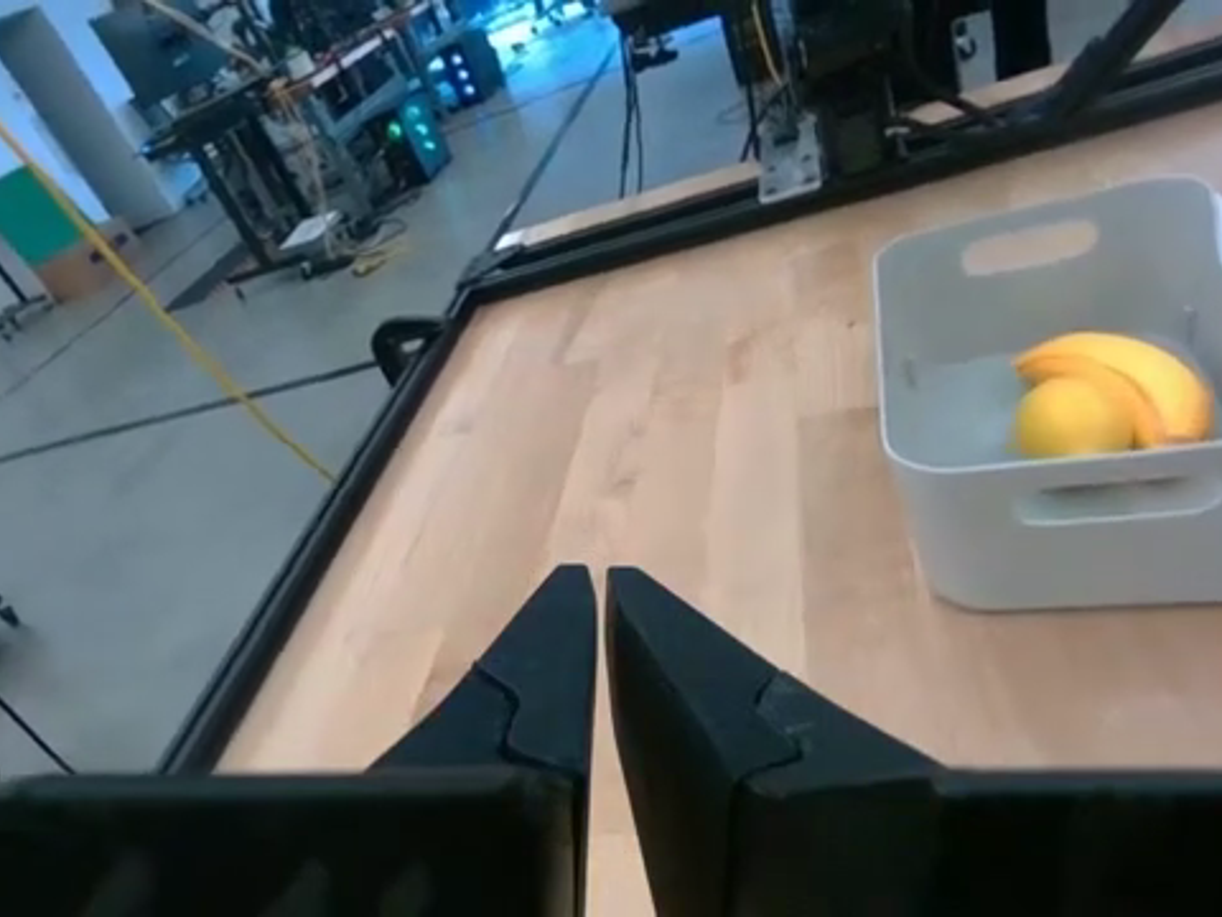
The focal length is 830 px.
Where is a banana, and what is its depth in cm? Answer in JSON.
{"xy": [1141, 378], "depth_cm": 33.9}
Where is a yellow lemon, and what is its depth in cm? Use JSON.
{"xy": [1073, 421], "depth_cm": 33.3}
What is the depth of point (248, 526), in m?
2.39
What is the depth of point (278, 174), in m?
4.32
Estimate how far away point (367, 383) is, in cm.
288.0
